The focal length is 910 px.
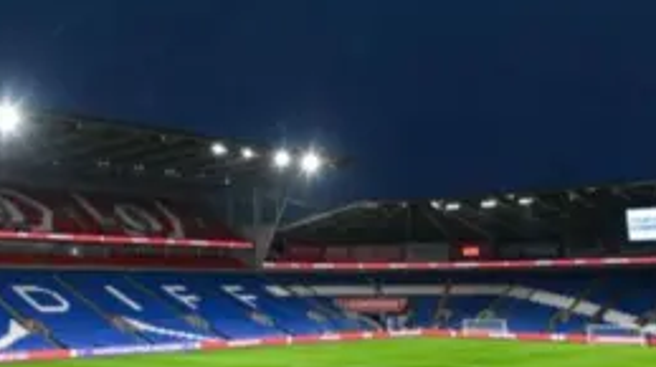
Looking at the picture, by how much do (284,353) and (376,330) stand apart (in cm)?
1982

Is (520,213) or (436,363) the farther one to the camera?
(520,213)

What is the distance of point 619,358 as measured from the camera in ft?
174

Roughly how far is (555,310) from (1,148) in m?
44.1

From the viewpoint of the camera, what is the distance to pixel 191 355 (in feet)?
172

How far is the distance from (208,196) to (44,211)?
16.9m

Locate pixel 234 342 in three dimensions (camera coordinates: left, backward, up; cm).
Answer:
(627, -5927, -1062)

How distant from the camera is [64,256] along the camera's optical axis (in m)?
64.5

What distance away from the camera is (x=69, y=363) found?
154ft

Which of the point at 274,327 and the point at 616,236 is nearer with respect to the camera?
the point at 274,327

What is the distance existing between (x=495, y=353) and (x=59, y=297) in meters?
28.1

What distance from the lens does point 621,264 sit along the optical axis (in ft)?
251

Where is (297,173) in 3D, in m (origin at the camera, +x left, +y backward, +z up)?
(2.62, -75.30, 0.72)

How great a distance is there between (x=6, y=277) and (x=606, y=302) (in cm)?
4534

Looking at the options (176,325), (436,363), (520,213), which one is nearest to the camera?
(436,363)

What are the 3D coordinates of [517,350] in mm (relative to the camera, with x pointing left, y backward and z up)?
(-11873, -57398, -10593)

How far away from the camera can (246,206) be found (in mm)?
78219

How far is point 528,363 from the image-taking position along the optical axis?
49.4 metres

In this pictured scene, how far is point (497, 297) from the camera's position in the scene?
7905 cm

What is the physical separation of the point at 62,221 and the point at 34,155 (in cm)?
528

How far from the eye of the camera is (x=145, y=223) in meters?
69.9

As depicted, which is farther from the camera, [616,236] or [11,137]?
[616,236]

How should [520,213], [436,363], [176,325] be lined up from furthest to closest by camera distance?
[520,213] > [176,325] > [436,363]
